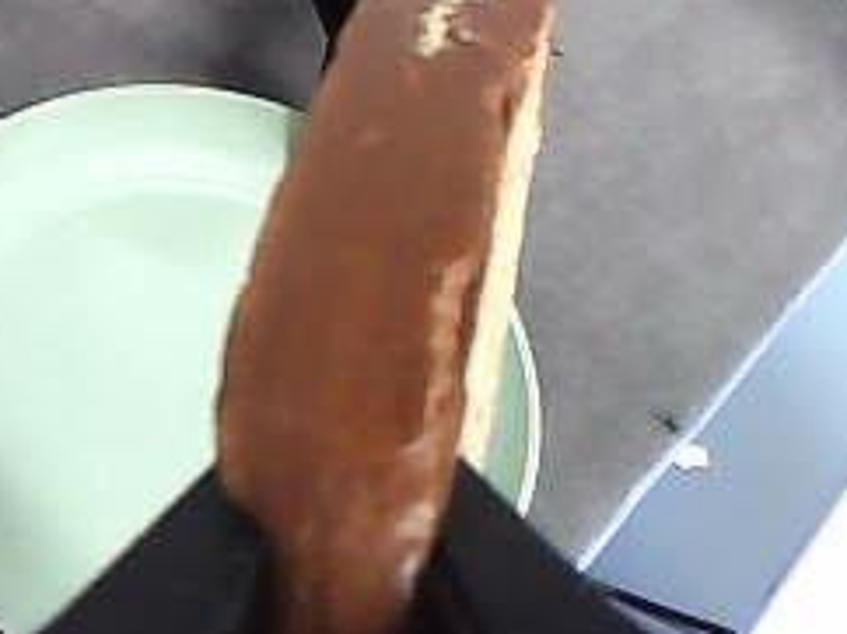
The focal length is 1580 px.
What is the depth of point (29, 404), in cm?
45.1
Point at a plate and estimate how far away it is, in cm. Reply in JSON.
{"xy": [43, 302], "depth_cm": 47.4}
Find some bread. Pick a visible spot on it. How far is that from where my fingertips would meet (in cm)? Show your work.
Where the fingertips would meet: at (335, 477), depth: about 13.3 cm
Bread: at (369, 320), depth: about 10.1 cm
Ahead = object depth - fingertip depth = 10.1 - 13.3 = -3.2 cm
Right of the fingertips: about 0.2 cm
Down from the fingertips: about -1.6 cm
Total distance = sqrt(ahead^2 + right^2 + down^2) = sqrt((-3.2)^2 + 0.2^2 + (-1.6)^2) = 3.6 cm
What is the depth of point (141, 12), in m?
0.571
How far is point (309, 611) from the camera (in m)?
0.102
